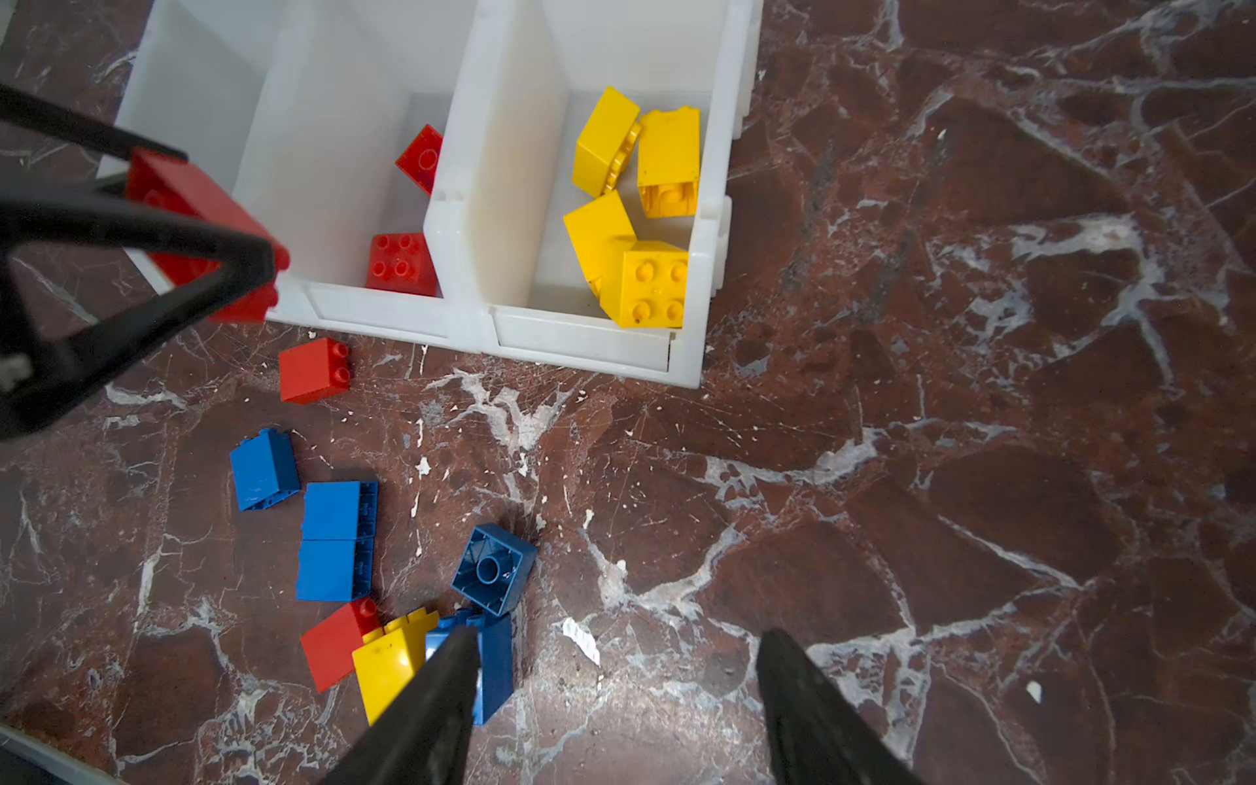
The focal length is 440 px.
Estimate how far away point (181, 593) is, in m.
0.30
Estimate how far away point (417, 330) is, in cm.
24.8
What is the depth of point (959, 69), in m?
0.24
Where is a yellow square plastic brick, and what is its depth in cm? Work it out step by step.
Location: (612, 129)
Opposite edges: (582, 131), (629, 157)
Span in the image = sqrt((629 - 582)^2 + (157 - 131)^2) = 54 px
True span ≈ 2.6 cm
Distance from the camera = focal length * true span / span in the image = 440 * 2.6 / 54 = 21.2 cm
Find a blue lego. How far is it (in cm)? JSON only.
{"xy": [263, 464], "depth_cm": 28.1}
